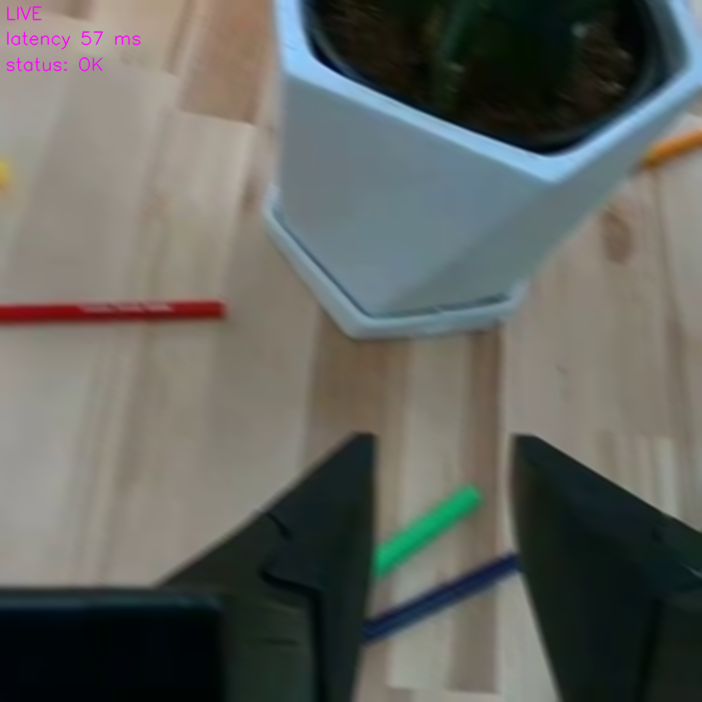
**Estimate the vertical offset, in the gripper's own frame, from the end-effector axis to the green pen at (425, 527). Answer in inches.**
down by 3.9 inches

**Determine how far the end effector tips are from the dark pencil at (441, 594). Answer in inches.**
roughly 6.4 inches

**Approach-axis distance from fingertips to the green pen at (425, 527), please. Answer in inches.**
roughly 4.8 inches

